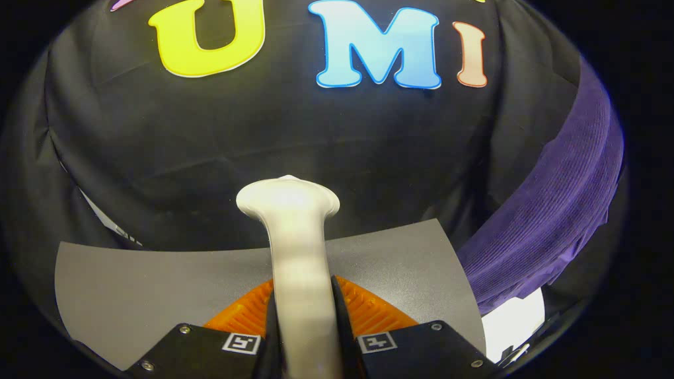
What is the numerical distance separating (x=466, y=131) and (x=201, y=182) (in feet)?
2.99

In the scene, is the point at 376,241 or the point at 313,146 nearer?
the point at 376,241

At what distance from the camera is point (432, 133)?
2.099 feet

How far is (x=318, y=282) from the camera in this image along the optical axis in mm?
114

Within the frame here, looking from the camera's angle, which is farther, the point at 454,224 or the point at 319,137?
the point at 454,224

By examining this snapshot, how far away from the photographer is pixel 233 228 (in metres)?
0.72

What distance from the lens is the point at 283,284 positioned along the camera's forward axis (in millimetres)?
111

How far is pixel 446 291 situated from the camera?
0.510ft

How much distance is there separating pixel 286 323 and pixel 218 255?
0.353 feet

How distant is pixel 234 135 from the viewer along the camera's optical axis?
1.725ft

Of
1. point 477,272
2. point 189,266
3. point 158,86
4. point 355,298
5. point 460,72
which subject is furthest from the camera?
point 460,72

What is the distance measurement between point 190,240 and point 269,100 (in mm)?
653

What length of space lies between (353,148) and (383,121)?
0.13 m

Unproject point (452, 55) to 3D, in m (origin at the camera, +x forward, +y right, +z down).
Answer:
(0.463, 0.378, -0.466)

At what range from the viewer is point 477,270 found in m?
0.21

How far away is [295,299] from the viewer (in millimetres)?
102

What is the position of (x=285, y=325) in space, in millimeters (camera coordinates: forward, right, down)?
(90, -24, 82)

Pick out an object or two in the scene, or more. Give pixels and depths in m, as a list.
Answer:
- white garment steamer (297, 263): 0.121 m
